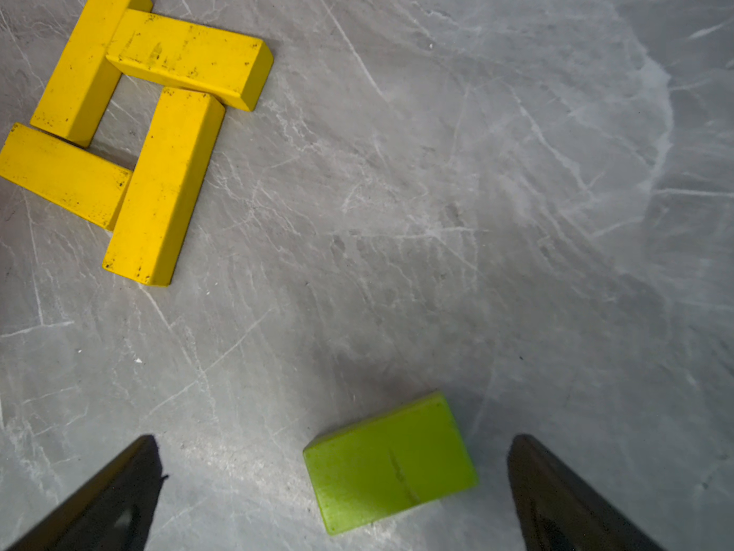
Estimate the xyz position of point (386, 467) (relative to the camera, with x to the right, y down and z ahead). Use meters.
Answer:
(0.006, 0.065, 0.136)

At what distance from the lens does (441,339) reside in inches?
5.89

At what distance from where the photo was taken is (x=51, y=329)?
176 millimetres

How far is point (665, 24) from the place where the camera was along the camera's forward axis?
15.1 cm

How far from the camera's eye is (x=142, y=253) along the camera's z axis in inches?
6.23

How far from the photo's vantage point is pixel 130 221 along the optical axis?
16.1cm

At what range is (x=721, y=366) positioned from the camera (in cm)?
13.6

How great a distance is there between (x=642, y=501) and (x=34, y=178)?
11.73 inches

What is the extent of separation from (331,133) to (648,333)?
0.481 feet

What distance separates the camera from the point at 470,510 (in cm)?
14.2

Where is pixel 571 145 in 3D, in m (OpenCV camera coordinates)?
(0.082, -0.050, 0.151)

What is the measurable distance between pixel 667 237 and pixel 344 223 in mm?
123

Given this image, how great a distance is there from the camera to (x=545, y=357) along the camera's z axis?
14.4 centimetres

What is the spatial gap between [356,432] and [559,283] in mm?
94

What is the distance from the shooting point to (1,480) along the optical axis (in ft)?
0.559

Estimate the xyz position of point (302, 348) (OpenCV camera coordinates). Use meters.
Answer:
(-0.029, 0.030, 0.157)

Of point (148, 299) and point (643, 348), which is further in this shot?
point (148, 299)

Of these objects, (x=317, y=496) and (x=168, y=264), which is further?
(x=168, y=264)

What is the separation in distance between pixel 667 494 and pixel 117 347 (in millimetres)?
231

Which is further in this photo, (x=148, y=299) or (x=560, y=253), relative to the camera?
(x=148, y=299)

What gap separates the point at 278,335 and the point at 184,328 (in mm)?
48
